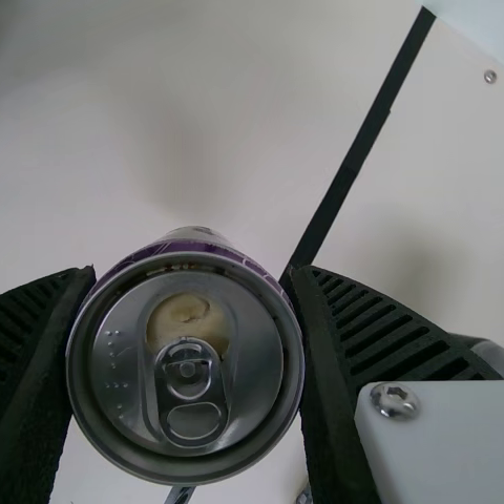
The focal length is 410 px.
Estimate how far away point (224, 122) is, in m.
0.361
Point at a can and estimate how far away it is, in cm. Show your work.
Position in the image: (185, 354)
Opposite edges: (98, 450), (271, 277)
Apparent span = sqrt((271 - 98)^2 + (450 - 277)^2) = 245 px
Actual span: about 5.6 cm
Distance from the camera = focal length * actual span / apparent span = 410 * 5.6 / 245 = 9.4 cm
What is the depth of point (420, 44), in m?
0.403
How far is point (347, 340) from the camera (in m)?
0.086
